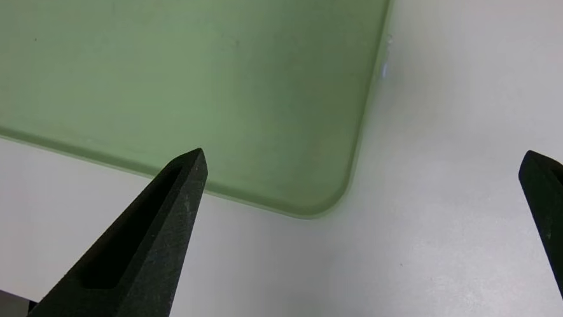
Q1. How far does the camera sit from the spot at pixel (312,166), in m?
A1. 0.308 m

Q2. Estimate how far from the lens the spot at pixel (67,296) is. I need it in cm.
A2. 7.3 cm

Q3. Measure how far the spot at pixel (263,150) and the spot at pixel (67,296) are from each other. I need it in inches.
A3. 9.8 in

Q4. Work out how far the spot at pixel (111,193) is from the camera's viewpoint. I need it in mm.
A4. 363 mm

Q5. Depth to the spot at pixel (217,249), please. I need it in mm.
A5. 335 mm

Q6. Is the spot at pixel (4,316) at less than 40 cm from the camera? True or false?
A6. false

